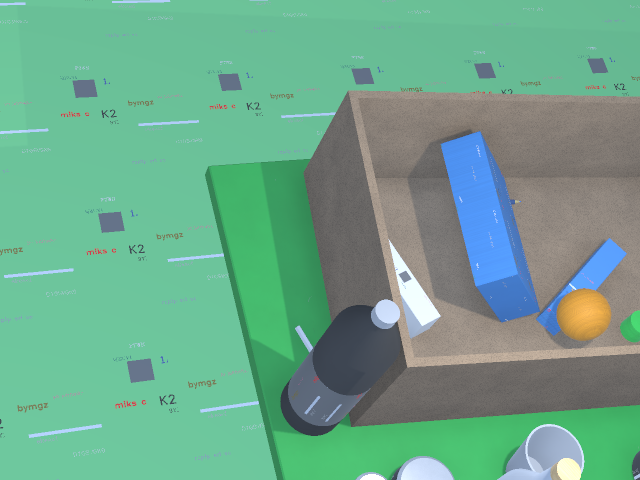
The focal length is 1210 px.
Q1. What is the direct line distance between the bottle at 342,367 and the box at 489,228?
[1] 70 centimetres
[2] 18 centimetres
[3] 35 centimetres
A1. 3

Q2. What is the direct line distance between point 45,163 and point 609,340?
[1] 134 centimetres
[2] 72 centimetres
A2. 1

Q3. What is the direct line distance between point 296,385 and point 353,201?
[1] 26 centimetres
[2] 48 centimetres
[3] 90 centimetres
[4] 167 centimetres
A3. 1

